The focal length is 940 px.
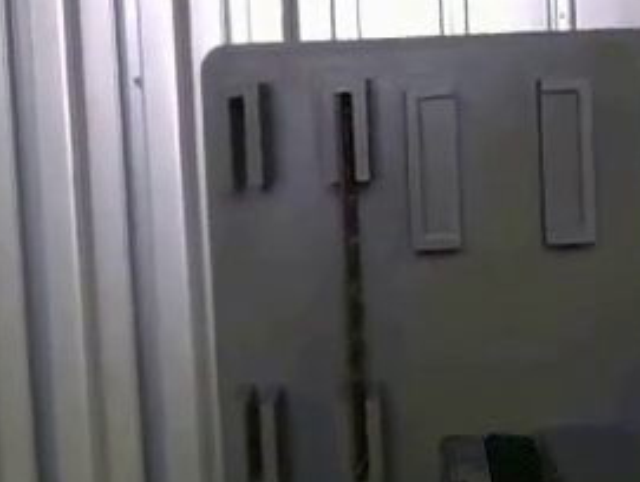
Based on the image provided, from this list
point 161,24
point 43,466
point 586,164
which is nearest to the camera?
point 586,164

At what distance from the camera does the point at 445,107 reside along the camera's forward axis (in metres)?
0.32

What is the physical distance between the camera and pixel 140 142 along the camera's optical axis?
0.35 m

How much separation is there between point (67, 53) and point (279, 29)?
0.08 meters

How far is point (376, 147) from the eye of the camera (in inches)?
12.95

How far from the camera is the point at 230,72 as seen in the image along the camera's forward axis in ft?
1.07

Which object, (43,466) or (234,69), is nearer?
(234,69)

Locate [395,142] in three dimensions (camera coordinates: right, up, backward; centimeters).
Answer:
(2.7, 3.5, -32.8)

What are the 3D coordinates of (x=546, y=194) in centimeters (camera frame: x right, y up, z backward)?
(8.0, 1.6, -32.2)

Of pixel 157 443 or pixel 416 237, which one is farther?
pixel 157 443

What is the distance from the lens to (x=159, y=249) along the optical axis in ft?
1.15

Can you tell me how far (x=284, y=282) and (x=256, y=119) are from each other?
2.44 inches

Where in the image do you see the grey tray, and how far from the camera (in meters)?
(598,360), 0.333 meters

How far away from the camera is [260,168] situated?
1.034ft

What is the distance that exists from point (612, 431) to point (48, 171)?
226 millimetres

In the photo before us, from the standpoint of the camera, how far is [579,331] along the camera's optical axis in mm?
333

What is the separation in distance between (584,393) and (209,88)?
17.3 centimetres

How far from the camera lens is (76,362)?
357 millimetres
